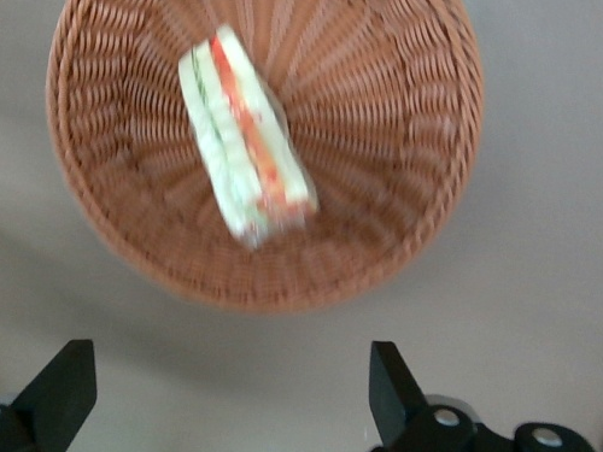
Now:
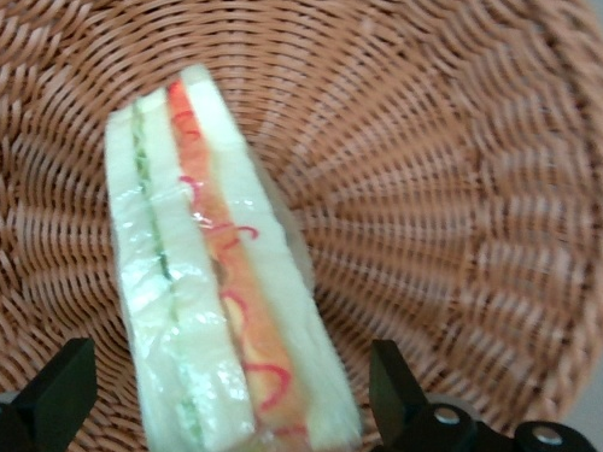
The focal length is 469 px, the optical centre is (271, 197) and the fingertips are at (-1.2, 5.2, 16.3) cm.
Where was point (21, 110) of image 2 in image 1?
[126, 61]
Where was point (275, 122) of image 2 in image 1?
[275, 53]
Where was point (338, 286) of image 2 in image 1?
[322, 150]
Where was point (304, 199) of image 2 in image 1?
[296, 99]
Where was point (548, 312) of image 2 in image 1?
[441, 155]
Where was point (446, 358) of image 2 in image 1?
[393, 191]
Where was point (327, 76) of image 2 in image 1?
[304, 22]
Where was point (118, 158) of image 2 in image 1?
[187, 85]
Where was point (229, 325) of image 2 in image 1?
[250, 156]
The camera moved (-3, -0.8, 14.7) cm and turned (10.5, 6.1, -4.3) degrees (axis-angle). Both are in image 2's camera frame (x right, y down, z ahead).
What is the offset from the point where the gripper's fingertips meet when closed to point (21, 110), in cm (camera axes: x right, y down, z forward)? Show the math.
In image 1: (126, 61)
Lens distortion: small
Corrected for the turn = (126, 61) rotated by (-10.5, -6.1, 4.3) degrees = (83, 135)
Disparity in x = 83 - 21 = 62 px
Pixels from centre = 83 - 271 = -188 px
Depth = (focal length * move right - pixels from centre * move ahead) / disparity = (469 * (-3) - (-188) * 14.7) / 62 = (-1407 - (-2763.6)) / 62 = 1356.6 / 62 = 21.9 cm
Right of the camera = (x - centre x) * depth / focal length = (21 - 271) * 21.9 / 469 = -11.7 cm
Down from the camera = (y - centre y) * depth / focal length = (110 - 197) * 21.9 / 469 = -4.1 cm
Offset = (right, down, depth) - fingertips = (-11.7, -4.1, 21.9) - (-1.2, 5.2, 16.3) = (-10.5, -9.3, 5.6) cm
Between the fingers? no
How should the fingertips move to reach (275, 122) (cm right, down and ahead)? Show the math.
In image 1: (275, 53)
Lens distortion: small
Corrected for the turn = (275, 53) rotated by (-10.5, -6.1, 4.3) degrees = (233, 141)
Disparity in x = 233 - 275 = -42 px
Pixels from centre = 233 - 271 = -38 px
Depth = (focal length * move right - pixels from centre * move ahead) / disparity = (469 * (-3) - (-38) * 14.7) / (-42) = (-1407 - (-558.6)) / (-42) = -848.4 / (-42) = 20.2 cm
Right of the camera = (x - centre x) * depth / focal length = (275 - 271) * 20.2 / 469 = 0.2 cm
Down from the camera = (y - centre y) * depth / focal length = (122 - 197) * 20.2 / 469 = -3.2 cm
Offset = (right, down, depth) - fingertips = (0.2, -3.2, 20.2) - (-1.2, 5.2, 16.3) = (1.4, -8.4, 3.9) cm
Between the fingers? no
